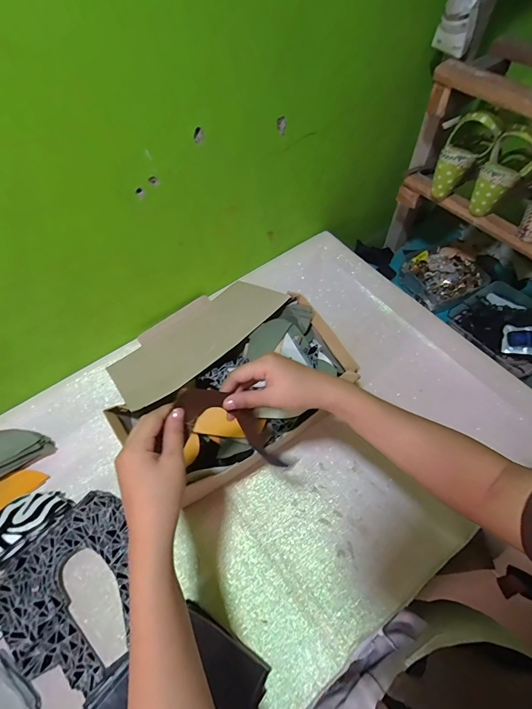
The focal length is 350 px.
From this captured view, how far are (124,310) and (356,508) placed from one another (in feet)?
1.669

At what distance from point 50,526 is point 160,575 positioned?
31.5 cm

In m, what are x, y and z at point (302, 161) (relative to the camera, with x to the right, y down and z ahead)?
(0.070, -0.371, 0.674)

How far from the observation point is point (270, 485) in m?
0.535

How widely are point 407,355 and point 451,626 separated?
1.302ft

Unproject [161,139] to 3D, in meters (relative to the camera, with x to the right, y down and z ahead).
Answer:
(-0.140, -0.287, 0.468)

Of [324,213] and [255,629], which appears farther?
[324,213]

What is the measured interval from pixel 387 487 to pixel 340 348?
223mm

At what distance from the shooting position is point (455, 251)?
0.851 meters

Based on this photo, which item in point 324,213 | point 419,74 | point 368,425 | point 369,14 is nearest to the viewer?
point 368,425

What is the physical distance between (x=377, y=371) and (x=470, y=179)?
0.460 metres

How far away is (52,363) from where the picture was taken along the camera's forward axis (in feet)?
1.950

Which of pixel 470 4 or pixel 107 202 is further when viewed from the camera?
pixel 470 4

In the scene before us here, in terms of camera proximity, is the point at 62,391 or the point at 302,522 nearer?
the point at 302,522

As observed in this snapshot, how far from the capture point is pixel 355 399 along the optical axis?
0.368 meters

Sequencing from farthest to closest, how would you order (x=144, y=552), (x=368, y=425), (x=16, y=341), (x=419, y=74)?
(x=419, y=74), (x=16, y=341), (x=368, y=425), (x=144, y=552)

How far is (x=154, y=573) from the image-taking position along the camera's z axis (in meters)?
0.270

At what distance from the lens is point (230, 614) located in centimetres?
45.8

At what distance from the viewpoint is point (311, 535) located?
0.504 m

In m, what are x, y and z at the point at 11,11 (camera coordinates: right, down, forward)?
(-0.245, -0.329, 0.337)

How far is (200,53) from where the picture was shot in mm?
433

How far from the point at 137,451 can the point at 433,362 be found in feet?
1.722

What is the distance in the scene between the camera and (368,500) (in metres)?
0.524
